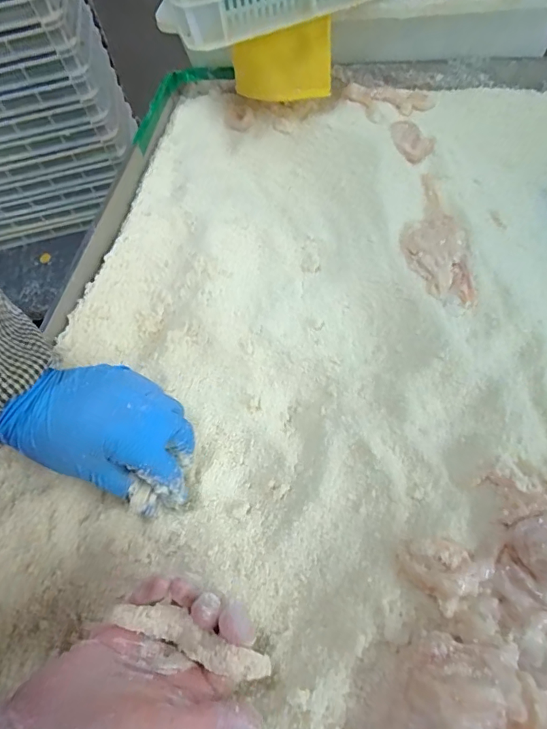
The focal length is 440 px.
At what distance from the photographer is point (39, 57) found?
1.056 meters

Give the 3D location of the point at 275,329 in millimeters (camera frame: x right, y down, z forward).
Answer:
(2, -35, 441)

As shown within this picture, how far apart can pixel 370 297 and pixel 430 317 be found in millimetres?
65

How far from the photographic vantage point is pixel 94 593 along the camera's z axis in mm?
347

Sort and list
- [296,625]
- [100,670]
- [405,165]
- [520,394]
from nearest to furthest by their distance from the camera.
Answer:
1. [100,670]
2. [296,625]
3. [520,394]
4. [405,165]

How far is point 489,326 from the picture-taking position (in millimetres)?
405

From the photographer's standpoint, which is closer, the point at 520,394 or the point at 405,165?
the point at 520,394

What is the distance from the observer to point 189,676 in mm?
268

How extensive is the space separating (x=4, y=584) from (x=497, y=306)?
47.3 cm

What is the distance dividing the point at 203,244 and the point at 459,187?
30.1cm

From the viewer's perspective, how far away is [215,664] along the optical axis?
268 mm

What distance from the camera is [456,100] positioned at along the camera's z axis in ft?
1.866

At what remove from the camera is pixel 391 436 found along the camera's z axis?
374 millimetres

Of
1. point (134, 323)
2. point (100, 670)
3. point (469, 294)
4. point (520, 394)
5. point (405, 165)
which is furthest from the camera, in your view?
point (405, 165)

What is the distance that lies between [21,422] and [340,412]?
252mm

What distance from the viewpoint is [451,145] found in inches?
21.19

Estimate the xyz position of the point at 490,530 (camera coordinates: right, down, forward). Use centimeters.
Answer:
(15.9, 12.1, 32.3)

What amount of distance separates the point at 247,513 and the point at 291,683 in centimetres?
11.9

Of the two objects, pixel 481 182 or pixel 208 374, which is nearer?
pixel 208 374

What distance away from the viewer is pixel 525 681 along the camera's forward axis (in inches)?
10.04

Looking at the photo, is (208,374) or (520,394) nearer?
(520,394)

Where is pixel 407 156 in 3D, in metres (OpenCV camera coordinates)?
(0.160, -0.247, 0.525)

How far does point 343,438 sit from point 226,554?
0.433ft
